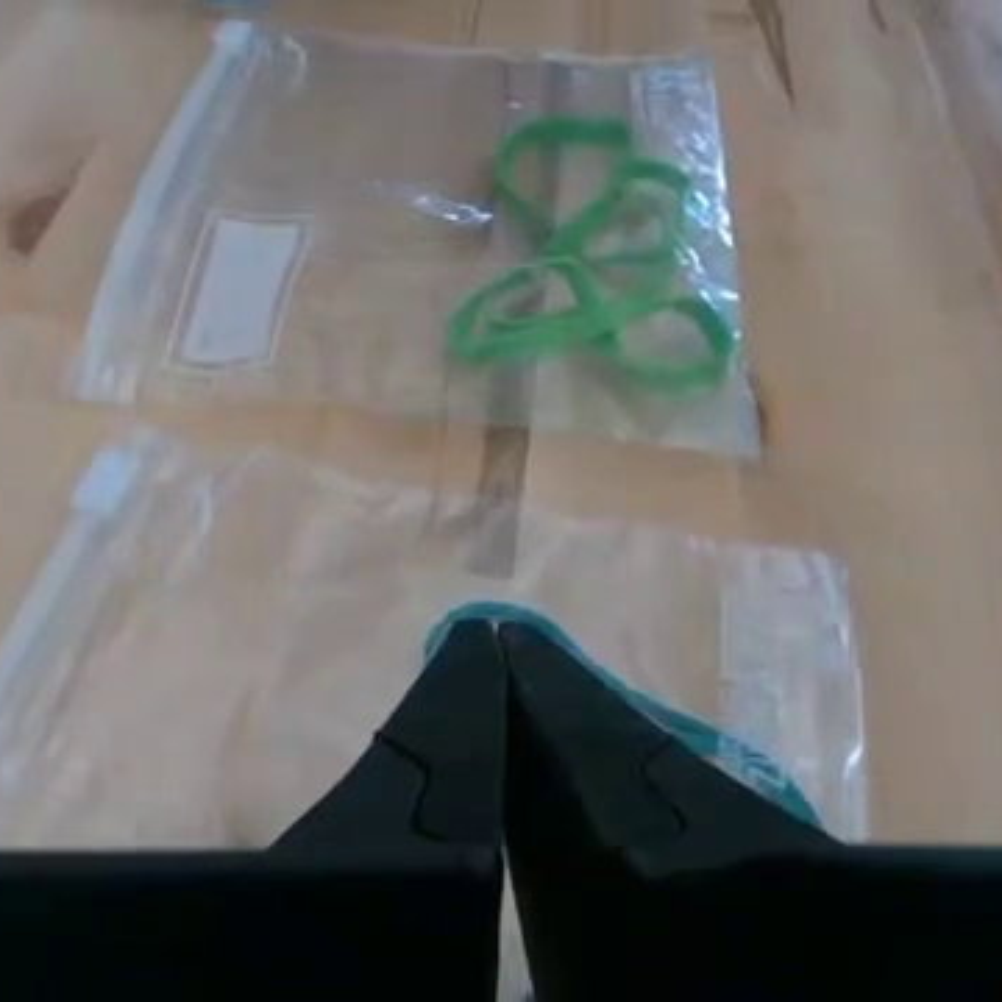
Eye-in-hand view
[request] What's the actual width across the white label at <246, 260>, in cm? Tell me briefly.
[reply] roughly 2.6 cm
